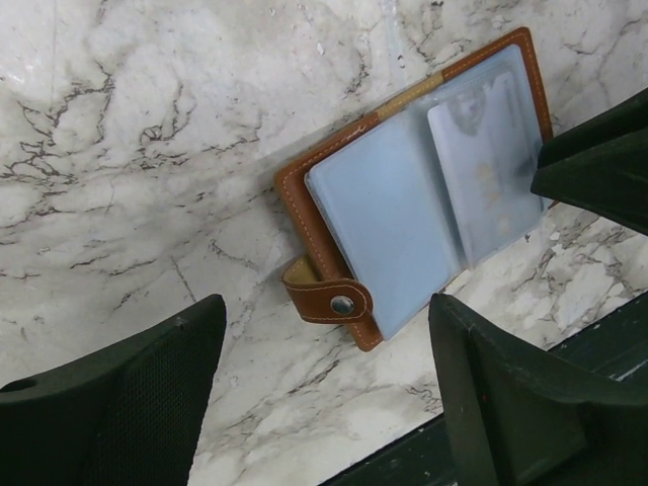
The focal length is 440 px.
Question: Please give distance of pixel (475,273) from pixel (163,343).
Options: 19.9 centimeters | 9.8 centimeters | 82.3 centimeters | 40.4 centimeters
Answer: 19.9 centimeters

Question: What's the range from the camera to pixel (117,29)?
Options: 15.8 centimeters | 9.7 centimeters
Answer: 15.8 centimeters

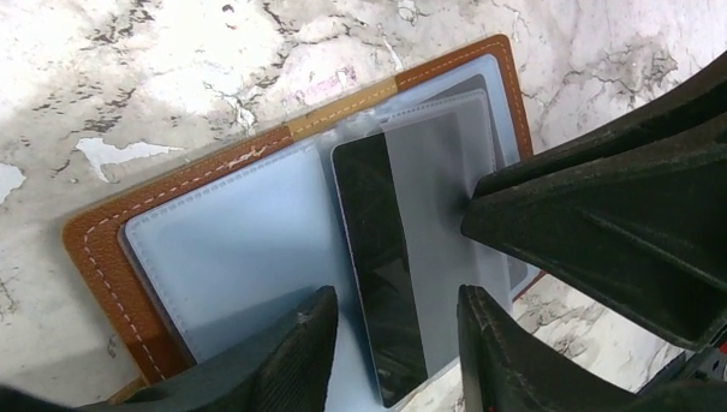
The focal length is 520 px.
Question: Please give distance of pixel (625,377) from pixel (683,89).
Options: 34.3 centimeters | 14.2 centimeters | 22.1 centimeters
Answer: 22.1 centimeters

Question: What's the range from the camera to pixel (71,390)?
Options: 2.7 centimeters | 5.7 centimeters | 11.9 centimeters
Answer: 11.9 centimeters

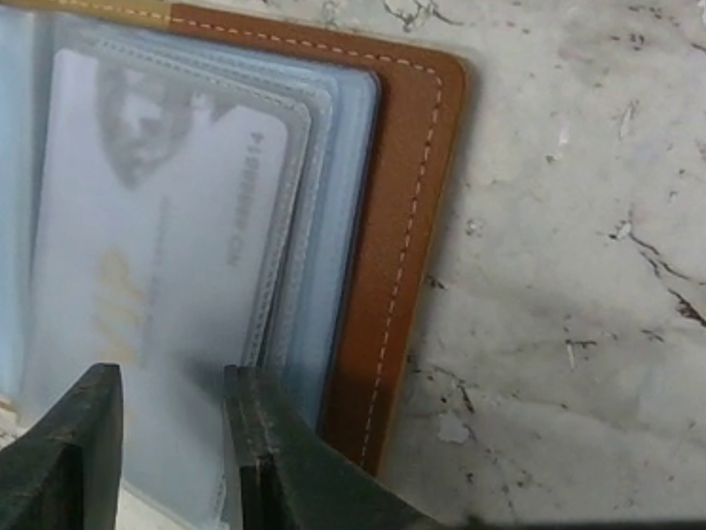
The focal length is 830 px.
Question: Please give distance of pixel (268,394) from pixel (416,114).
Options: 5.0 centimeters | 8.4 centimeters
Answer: 5.0 centimeters

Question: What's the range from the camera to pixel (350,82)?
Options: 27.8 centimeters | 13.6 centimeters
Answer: 13.6 centimeters

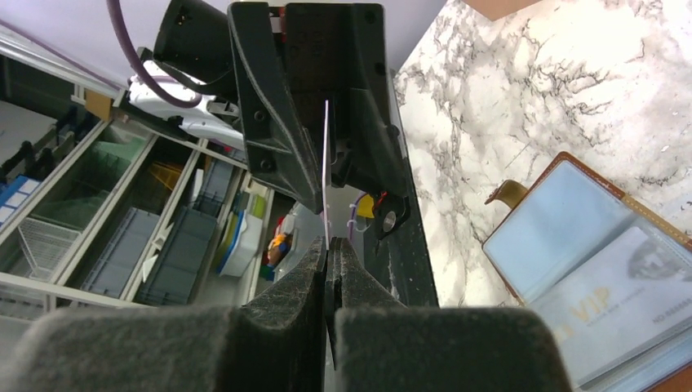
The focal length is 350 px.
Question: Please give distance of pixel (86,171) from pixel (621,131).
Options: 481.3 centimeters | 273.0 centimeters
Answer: 273.0 centimeters

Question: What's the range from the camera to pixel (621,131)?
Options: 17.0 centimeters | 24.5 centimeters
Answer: 24.5 centimeters

